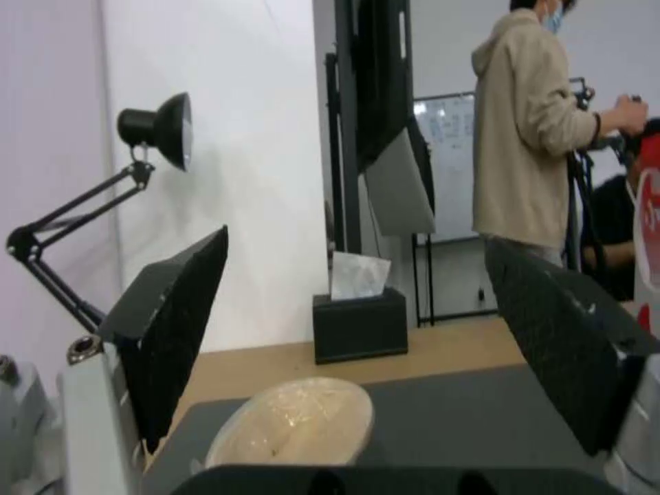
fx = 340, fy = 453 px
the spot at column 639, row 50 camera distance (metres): 2.77
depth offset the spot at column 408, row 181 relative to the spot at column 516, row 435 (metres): 1.50
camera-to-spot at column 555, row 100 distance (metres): 1.21
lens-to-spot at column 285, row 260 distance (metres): 0.87
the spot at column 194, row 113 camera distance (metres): 0.85
